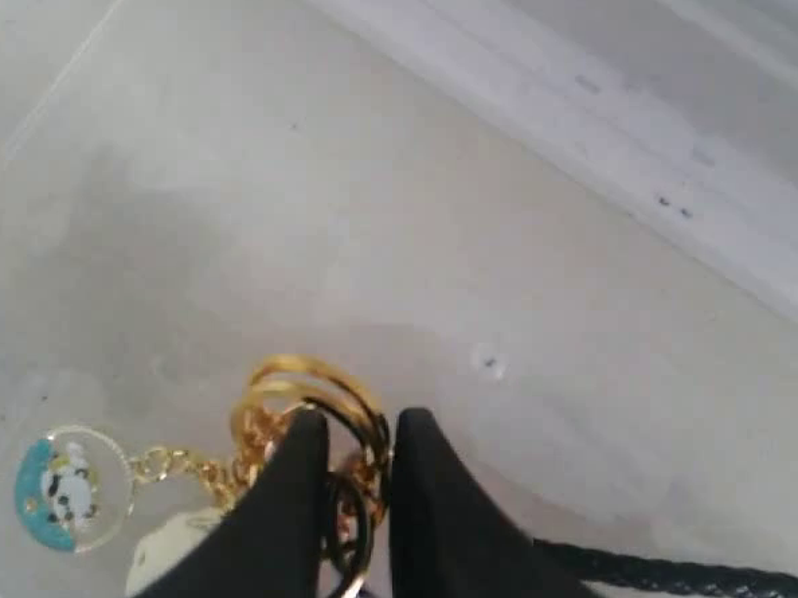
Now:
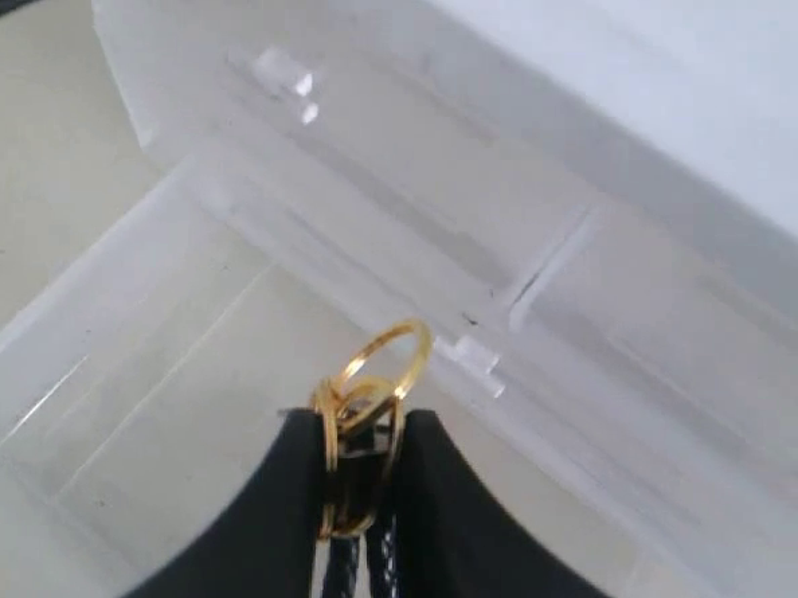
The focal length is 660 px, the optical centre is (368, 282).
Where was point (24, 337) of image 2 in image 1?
out of view
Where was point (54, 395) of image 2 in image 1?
out of view
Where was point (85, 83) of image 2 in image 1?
out of view
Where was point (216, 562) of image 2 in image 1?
on the gripper
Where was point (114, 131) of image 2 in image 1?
out of view
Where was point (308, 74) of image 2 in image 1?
out of view
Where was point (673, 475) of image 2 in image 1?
out of view
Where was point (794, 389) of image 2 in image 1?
out of view
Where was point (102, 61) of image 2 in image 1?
out of view
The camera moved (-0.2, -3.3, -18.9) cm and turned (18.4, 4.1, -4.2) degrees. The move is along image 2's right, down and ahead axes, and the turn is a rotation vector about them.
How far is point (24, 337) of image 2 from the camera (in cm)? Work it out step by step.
Match in image 1: out of view, so can't triangulate
Estimated depth ≈ 34.0 cm
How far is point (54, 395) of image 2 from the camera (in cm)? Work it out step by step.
Match in image 1: out of view, so can't triangulate
Estimated depth ≈ 33.0 cm
